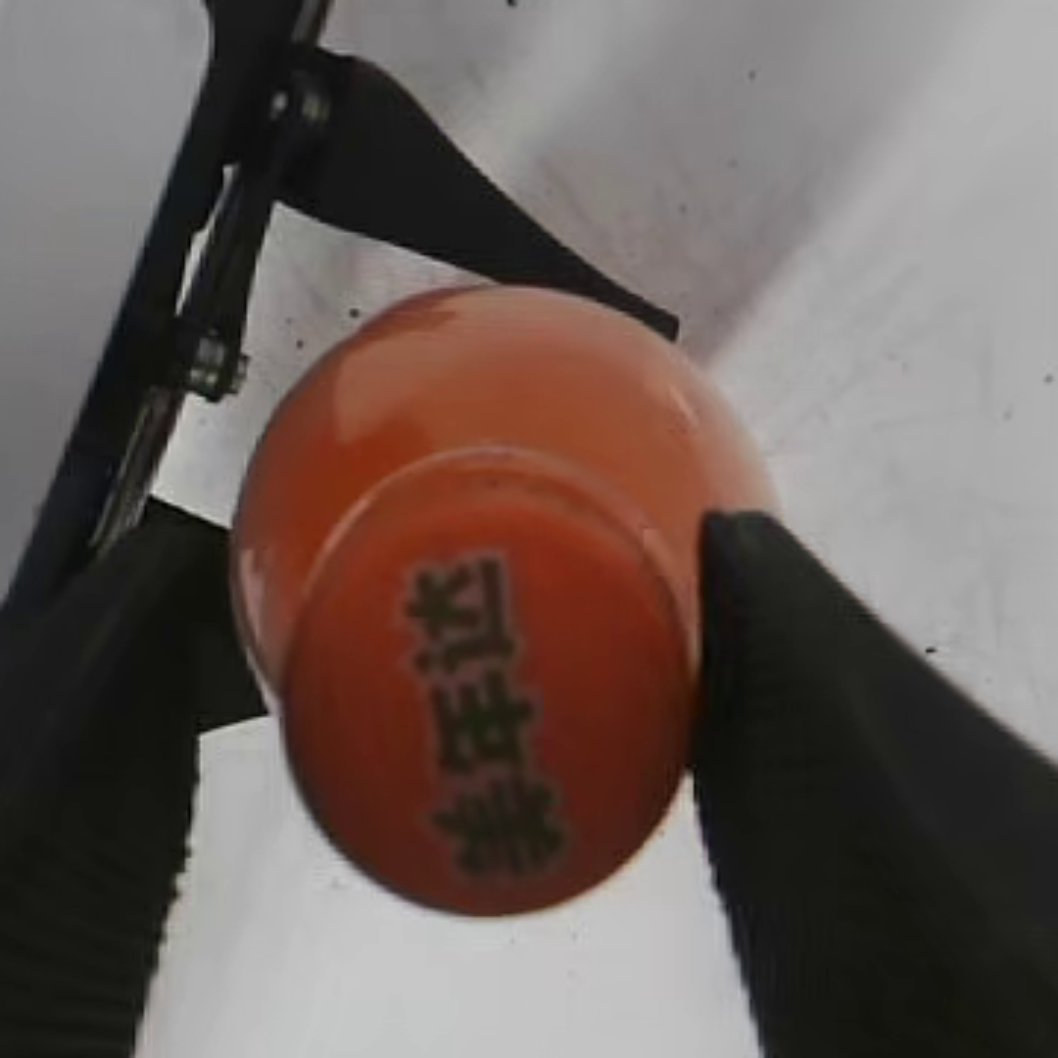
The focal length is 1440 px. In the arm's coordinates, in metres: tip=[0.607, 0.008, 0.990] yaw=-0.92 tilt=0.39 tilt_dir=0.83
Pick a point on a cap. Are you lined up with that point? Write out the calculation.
Cap: at (486, 686)
Where the gripper would land: (448, 637)
Gap right in the image ≈ 0.004 m
Gap up in the image ≈ 0.002 m
Image right, in the arm's axes = (cos(yaw), sin(yaw)) = (cos(-0.92), sin(-0.92)) = (0.606, -0.796)
Image up, in the arm's axes = (-sin(yaw), cos(yaw)) = (0.796, 0.606)
Move = gap right × image right + gap up × image up = 0.004 × (0.606, -0.796) + 0.002 × (0.796, 0.606) = (0.004, -0.002) m
Target = tip + move = (0.607, 0.008) + (0.004, -0.002) = (0.611, 0.006) m
Length of the move = √(0.004² + (-0.002)²) = 0.004 m
Lined up (within 0.02 m)? 0.004 < 0.02, so yes
